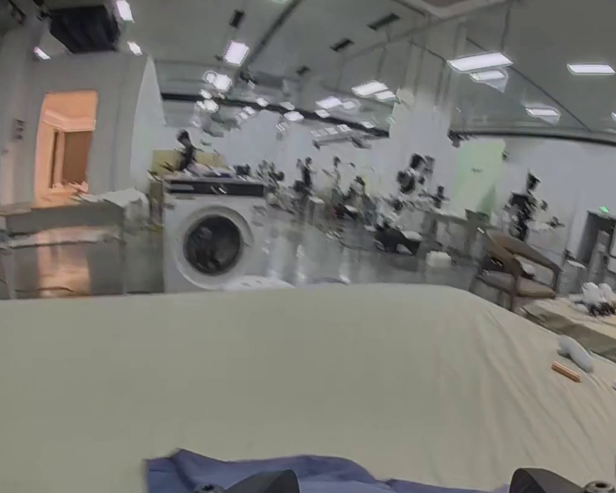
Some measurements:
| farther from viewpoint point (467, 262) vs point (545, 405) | point (467, 262) |
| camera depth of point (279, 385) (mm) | 494 |
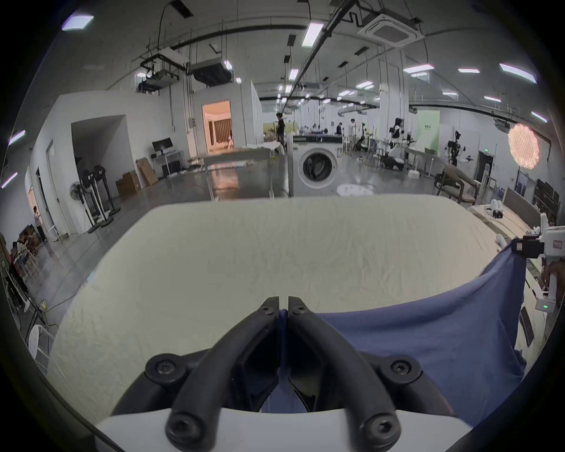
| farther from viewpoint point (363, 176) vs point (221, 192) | point (363, 176) |
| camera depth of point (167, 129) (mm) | 4451 |
